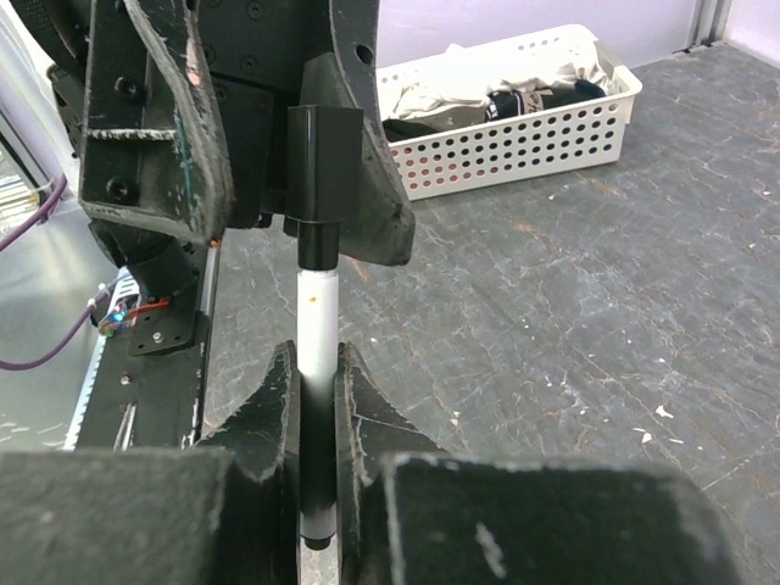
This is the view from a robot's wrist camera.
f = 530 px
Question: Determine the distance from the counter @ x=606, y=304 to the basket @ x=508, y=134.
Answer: 0.208 meters.

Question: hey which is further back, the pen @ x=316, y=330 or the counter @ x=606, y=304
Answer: The counter.

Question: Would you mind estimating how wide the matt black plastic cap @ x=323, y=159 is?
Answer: 0.015 meters.

